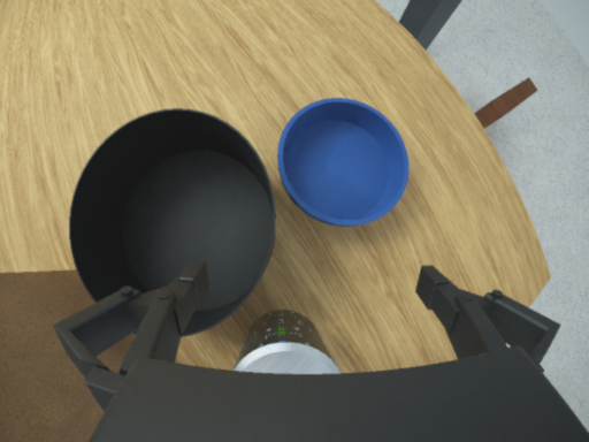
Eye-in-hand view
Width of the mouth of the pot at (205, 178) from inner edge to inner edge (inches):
6.6
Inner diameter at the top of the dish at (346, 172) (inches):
4.6
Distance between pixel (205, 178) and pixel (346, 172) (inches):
5.7
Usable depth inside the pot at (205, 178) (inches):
3.5
